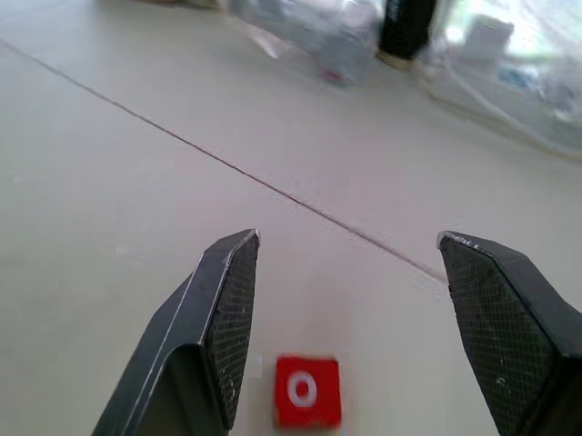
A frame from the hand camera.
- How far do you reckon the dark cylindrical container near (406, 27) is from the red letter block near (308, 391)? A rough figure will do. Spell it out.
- three hundred eighty-six millimetres
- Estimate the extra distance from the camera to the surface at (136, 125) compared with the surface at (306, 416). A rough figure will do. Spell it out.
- one hundred forty-three millimetres
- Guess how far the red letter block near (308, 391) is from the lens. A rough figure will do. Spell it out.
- one hundred fifty-seven millimetres
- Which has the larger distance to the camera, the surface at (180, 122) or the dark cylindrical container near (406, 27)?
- the dark cylindrical container near (406, 27)
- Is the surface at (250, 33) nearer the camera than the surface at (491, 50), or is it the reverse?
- the surface at (491, 50)
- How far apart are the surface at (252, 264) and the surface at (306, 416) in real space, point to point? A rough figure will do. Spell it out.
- ninety-seven millimetres
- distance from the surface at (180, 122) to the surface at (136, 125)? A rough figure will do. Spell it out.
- thirty-five millimetres
